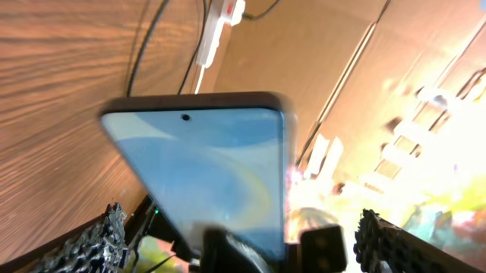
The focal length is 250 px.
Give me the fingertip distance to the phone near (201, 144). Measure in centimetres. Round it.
4 cm.
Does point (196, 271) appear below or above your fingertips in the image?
Below.
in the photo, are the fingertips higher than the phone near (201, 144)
No.
